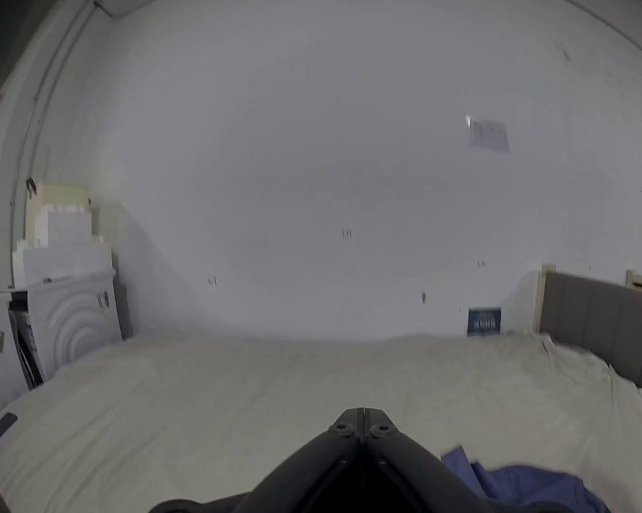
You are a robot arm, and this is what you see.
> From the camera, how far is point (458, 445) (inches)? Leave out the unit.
15.5
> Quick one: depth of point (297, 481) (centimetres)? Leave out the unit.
5.5
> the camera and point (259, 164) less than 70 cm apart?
no
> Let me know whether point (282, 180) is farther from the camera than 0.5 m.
yes
